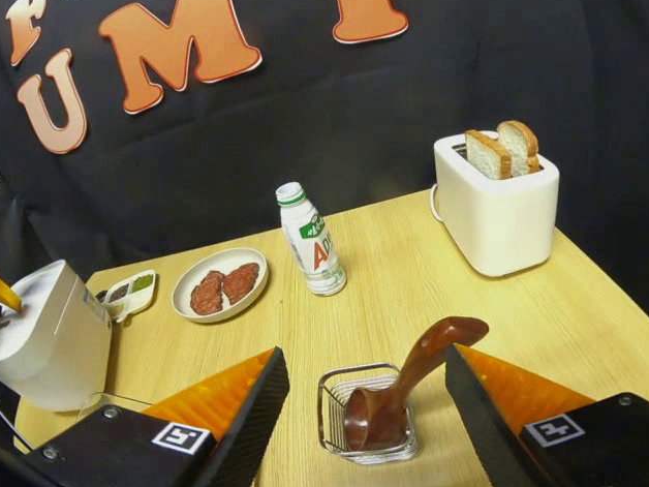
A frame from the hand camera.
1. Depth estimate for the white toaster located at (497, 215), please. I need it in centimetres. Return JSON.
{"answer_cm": 35.2}
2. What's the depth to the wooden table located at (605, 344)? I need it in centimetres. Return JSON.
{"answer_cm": 26.3}
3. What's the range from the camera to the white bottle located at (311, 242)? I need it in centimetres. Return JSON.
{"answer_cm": 45.9}
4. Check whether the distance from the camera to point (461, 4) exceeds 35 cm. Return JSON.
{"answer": true}
